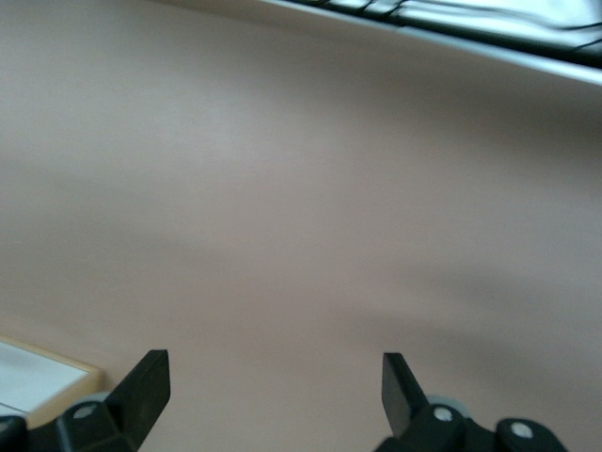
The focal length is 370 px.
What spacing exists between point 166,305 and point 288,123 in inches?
11.83

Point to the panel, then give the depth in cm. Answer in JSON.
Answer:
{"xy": [24, 378], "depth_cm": 48.1}

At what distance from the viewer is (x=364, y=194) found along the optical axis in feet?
1.52

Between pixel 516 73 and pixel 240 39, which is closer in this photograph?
pixel 516 73

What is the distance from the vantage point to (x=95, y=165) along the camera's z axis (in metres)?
0.51

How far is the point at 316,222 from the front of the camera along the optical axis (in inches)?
18.63

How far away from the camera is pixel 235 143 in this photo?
0.48 metres

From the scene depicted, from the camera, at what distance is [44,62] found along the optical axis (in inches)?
19.73

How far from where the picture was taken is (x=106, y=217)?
51.0 cm

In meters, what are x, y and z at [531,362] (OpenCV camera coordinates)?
(0.288, 0.170, 0.455)

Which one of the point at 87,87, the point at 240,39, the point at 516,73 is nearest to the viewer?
the point at 516,73

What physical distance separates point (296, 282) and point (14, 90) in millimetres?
480

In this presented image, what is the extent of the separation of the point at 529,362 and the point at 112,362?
1.869 ft

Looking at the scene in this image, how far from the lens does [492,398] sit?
0.46 m

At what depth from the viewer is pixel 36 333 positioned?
0.54 meters

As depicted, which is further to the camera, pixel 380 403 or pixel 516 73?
pixel 380 403

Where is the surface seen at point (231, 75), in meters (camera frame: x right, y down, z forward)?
(-0.093, -0.196, 0.470)

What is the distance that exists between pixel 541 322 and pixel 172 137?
53.0cm
